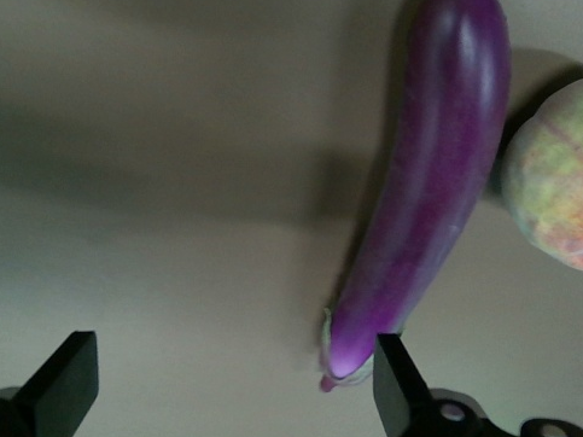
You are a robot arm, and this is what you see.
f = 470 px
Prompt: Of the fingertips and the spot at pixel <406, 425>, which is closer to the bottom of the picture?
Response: the spot at pixel <406, 425>

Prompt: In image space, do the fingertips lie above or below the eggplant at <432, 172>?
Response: below

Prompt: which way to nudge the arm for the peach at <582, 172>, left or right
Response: right

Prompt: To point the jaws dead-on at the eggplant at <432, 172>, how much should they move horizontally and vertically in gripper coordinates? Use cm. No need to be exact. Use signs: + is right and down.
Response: 8, -6

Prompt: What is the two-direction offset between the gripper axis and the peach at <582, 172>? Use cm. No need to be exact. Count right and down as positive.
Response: 13, -6

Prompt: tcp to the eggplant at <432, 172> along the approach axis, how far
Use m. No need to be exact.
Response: 0.03

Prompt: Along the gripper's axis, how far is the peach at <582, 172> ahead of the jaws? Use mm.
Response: 14

